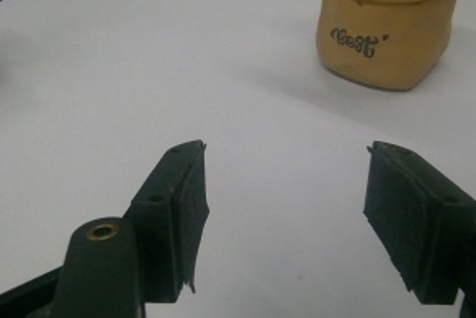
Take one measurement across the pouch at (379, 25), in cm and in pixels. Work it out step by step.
True span ≈ 7.7 cm
Edge pixels: (318, 25), (450, 25)
Apparent span = 450 - 318 = 132 px
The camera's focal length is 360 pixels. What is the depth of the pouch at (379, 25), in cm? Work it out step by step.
Distance from the camera = focal length * true span / apparent span = 360 * 7.7 / 132 = 21.0 cm
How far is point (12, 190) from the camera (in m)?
0.22
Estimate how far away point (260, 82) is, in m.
0.26
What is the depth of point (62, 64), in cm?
32.8
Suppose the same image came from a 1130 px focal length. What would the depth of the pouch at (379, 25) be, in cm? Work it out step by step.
Distance from the camera = focal length * true span / apparent span = 1130 * 7.7 / 132 = 65.9 cm
